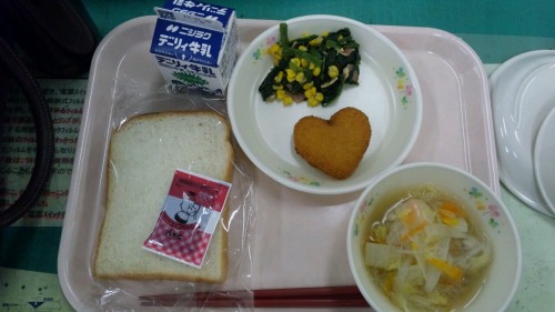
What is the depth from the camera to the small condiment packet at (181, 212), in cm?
31.2
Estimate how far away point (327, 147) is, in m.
0.323
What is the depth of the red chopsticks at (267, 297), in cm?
30.4
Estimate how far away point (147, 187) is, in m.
0.330
